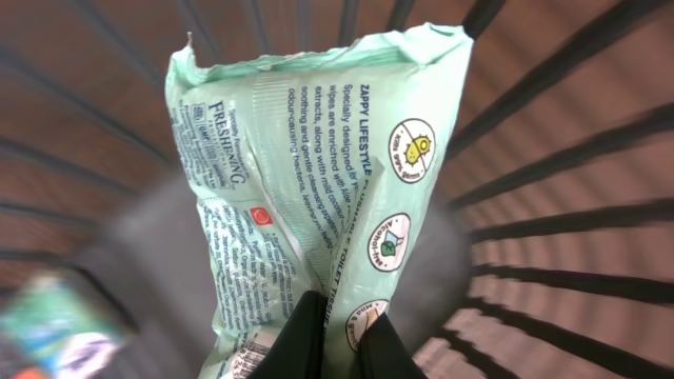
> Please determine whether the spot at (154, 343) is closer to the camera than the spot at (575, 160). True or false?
false
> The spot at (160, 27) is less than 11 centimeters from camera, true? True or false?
false
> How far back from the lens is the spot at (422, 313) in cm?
27
